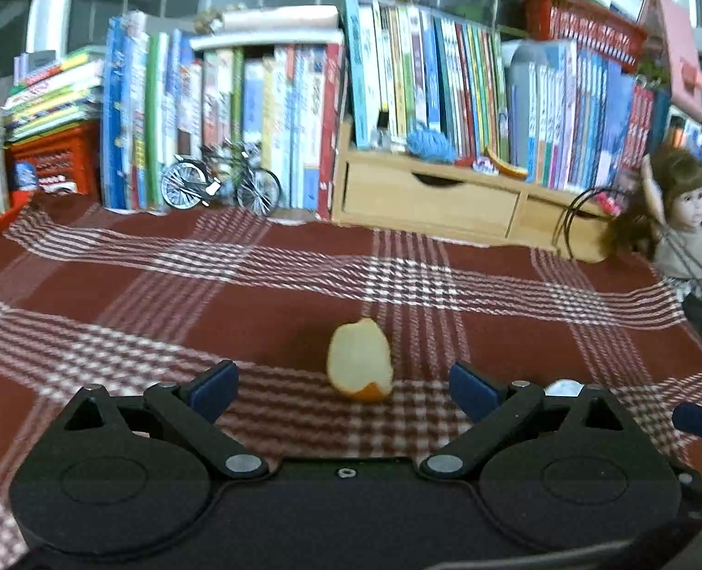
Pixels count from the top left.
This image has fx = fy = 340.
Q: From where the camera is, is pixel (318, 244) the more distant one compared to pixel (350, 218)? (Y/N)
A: N
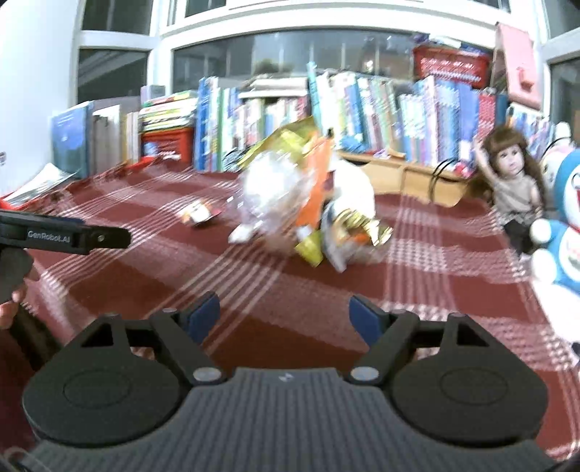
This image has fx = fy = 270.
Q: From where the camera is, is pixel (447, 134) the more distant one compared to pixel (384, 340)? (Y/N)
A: Y
